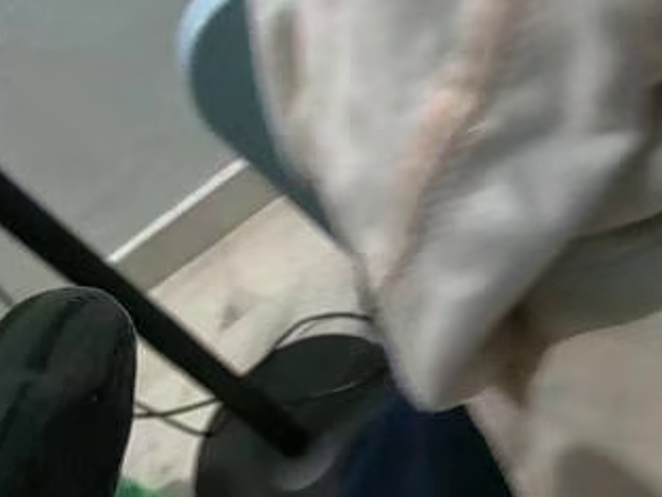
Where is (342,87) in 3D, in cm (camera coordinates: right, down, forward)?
(0.2, -2.5, 13.2)

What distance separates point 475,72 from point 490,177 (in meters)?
0.01

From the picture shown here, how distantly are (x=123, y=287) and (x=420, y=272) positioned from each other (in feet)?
2.24

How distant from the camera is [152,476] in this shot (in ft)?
3.60

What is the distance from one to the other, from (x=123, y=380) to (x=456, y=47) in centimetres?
5.9

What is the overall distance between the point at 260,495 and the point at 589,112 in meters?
0.91

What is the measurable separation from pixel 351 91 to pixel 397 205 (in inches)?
0.81

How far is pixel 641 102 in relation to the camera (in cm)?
10.8

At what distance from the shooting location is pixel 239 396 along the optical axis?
885mm

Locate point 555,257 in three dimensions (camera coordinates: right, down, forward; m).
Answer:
(0.034, 0.002, 0.130)

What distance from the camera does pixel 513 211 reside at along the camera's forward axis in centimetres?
11.6

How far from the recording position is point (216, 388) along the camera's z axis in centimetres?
86.7

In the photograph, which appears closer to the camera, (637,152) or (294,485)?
(637,152)

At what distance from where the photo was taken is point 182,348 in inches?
32.52

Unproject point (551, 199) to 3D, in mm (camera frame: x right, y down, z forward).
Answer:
(29, -7, 114)

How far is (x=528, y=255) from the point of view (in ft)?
0.39

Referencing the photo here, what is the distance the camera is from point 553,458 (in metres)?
0.13

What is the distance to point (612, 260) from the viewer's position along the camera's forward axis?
129 mm

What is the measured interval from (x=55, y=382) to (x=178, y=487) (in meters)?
1.04
